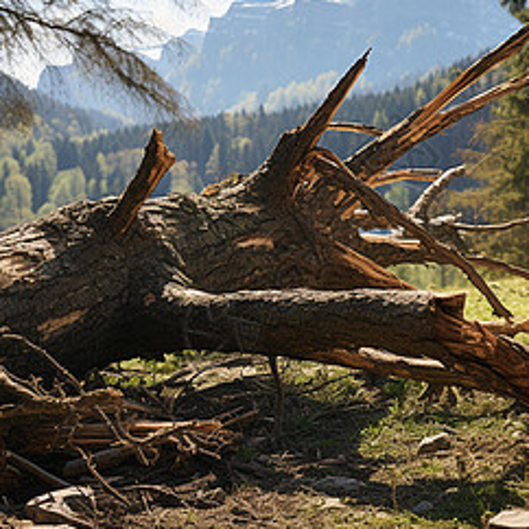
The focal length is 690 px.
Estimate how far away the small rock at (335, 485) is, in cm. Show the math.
Edge pixels: (312, 484), (365, 486)
Real span ≈ 25.5 cm
Apparent span = √((365 − 312)² + (486 − 484)²) = 53 px
Distance = focal length × real span ÷ apparent span = 690 × 25.5 ÷ 53 = 332.0 cm
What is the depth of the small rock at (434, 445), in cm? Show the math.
Edge pixels: (417, 447), (452, 440)
Real span ≈ 19.3 cm
Apparent span = √((452 − 417)² + (447 − 440)²) = 36 px
Distance = focal length × real span ÷ apparent span = 690 × 19.3 ÷ 36 = 369.9 cm
